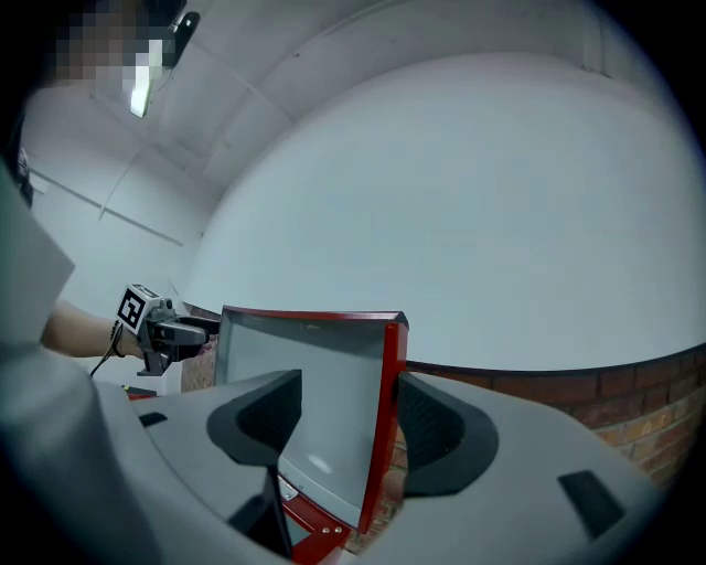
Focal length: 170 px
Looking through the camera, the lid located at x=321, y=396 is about 11.9 centimetres away.
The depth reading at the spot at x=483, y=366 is 15.3 centimetres.
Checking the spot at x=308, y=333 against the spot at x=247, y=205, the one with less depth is the spot at x=308, y=333.
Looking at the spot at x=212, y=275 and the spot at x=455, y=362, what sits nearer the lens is the spot at x=455, y=362.
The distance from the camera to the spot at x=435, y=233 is 23.5 centimetres.
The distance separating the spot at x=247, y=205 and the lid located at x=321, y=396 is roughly 108.0 centimetres.
